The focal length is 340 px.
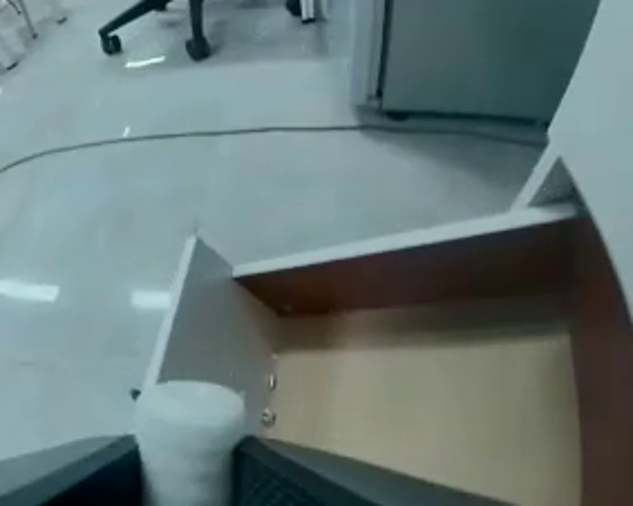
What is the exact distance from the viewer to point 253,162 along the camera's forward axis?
56.4 cm

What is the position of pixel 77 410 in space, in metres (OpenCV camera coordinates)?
(-0.280, 0.199, 0.315)

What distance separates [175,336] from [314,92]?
2.002ft

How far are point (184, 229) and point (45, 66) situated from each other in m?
1.090

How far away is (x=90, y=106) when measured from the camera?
0.688 metres

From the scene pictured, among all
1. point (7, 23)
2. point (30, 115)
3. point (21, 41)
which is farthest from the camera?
point (7, 23)

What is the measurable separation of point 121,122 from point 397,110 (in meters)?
0.567

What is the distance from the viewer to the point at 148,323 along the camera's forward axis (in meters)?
0.394

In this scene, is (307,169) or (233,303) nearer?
(233,303)

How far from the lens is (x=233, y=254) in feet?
1.511

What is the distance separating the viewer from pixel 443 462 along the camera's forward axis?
0.251 meters

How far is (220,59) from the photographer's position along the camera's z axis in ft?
2.568

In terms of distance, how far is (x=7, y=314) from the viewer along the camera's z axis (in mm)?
370

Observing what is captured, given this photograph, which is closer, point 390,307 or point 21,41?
point 390,307

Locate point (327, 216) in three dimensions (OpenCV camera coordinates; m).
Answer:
(0.017, -0.053, 0.506)

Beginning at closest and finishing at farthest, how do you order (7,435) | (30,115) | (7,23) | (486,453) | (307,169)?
(486,453), (7,435), (307,169), (30,115), (7,23)

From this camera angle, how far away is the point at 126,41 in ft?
3.005

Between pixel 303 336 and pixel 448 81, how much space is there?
1.598 feet

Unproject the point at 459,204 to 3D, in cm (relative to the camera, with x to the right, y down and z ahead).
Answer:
(21.8, -7.2, 53.1)

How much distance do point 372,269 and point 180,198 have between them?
1.203 ft

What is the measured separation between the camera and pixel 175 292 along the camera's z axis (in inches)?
9.45

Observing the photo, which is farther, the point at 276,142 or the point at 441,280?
the point at 276,142

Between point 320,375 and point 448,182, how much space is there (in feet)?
1.249
